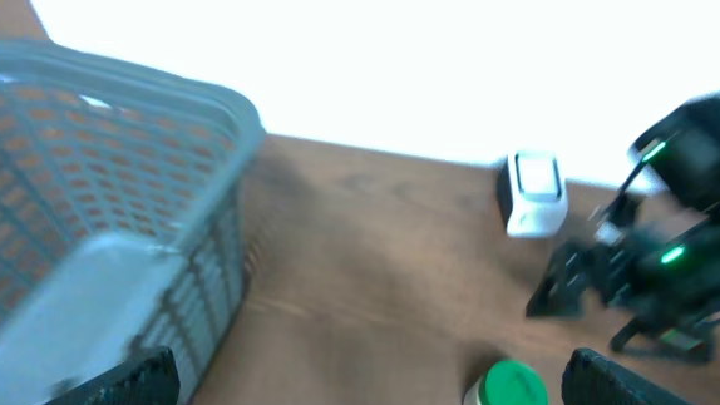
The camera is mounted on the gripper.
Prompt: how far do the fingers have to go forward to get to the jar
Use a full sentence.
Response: Only counting the approach direction, the jar is forward of the fingertip plane by 220mm.

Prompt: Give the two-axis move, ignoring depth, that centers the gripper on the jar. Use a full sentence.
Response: The sideways and vertical offset from the gripper's axis to the jar is 142mm right and 267mm down.

